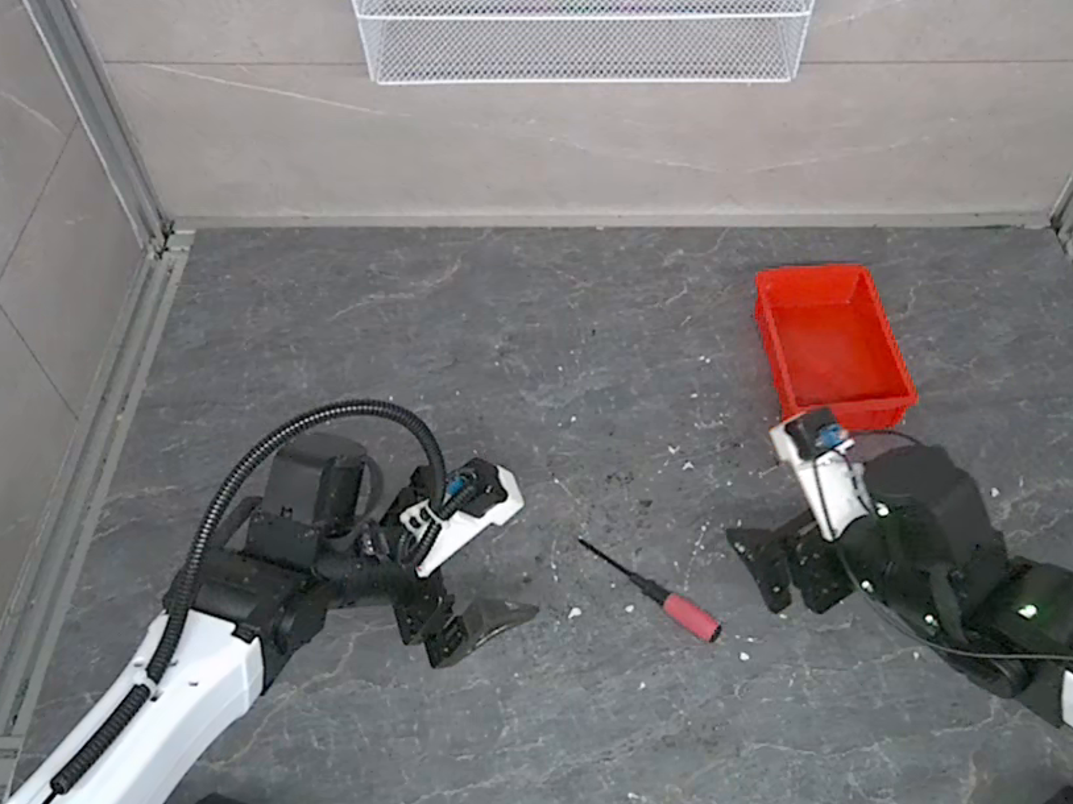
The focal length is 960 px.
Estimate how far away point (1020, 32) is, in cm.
106.3
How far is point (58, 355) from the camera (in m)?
1.038
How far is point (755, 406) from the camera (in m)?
1.062
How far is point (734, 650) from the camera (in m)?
0.886
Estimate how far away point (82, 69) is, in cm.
106.0
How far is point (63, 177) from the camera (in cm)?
105.8
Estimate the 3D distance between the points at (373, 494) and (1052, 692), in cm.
44.5
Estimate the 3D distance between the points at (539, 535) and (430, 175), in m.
0.494
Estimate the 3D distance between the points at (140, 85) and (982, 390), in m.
1.024
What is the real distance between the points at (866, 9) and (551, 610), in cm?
71.1
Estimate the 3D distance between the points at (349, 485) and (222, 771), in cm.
34.8
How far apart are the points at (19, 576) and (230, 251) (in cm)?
43.9
